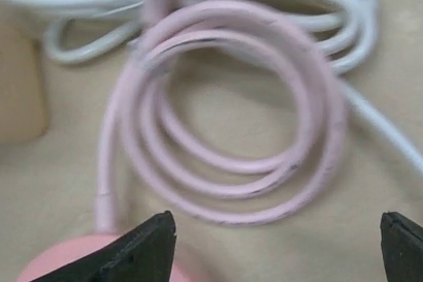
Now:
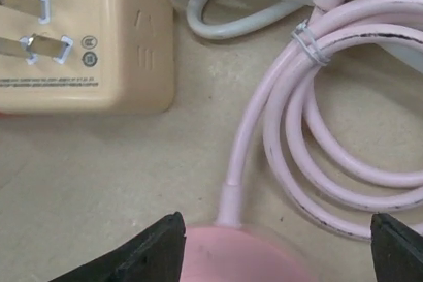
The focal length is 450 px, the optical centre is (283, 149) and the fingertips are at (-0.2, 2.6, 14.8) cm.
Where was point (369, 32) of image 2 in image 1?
[188, 40]
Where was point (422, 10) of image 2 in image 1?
[226, 14]
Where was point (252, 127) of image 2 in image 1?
[113, 140]
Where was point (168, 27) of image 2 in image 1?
[27, 58]
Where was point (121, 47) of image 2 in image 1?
out of view
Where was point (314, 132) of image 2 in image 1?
[173, 136]
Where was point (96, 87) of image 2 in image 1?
out of view
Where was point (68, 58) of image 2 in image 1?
out of view
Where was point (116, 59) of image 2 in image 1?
out of view
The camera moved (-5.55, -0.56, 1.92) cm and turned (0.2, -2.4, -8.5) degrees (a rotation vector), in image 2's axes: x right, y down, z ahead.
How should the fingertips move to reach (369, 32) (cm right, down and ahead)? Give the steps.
Match in image 1: (188, 40)
Lens distortion: small
Corrected for the turn = (188, 40) rotated by (-0.2, 2.4, 8.5) degrees = (224, 31)
Parallax in x = 224 - 369 = -145 px
Pixels from centre = 224 - 283 = -59 px
Depth = (focal length * move right - pixels from centre * move ahead) / parallax = (450 * (-5.55) - (-59) * 1.92) / (-145) = (-2497.5 - (-113.28)) / (-145) = -2384.22 / (-145) = 16.4 cm
Right of the camera = (x - centre x) * depth / focal length = (369 - 283) * 16.4 / 450 = 3.1 cm
Down from the camera = (y - centre y) * depth / focal length = (32 - 149) * 16.4 / 450 = -4.3 cm
From the fingertips = (right, down, depth) - fingertips = (3.1, -4.3, 16.4) - (-0.2, 2.6, 14.8) = (3.3, -6.9, 1.6) cm
If I closed now, would that point be between the fingertips? no
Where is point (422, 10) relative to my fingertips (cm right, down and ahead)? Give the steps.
Match in image 1: (226, 14)
Lens distortion: small
Corrected for the turn = (226, 14) rotated by (-0.2, 2.4, 8.5) degrees = (265, 11)
Parallax in x = 265 - 422 = -157 px
Pixels from centre = 265 - 283 = -18 px
Depth = (focal length * move right - pixels from centre * move ahead) / parallax = (450 * (-5.55) - (-18) * 1.92) / (-157) = (-2497.5 - (-34.56)) / (-157) = -2462.94 / (-157) = 15.7 cm
Right of the camera = (x - centre x) * depth / focal length = (422 - 283) * 15.7 / 450 = 4.8 cm
Down from the camera = (y - centre y) * depth / focal length = (10 - 149) * 15.7 / 450 = -4.8 cm
From the fingertips = (right, down, depth) - fingertips = (4.8, -4.8, 15.7) - (-0.2, 2.6, 14.8) = (5.0, -7.4, 0.9) cm
If I closed now, would that point be between the fingertips? no
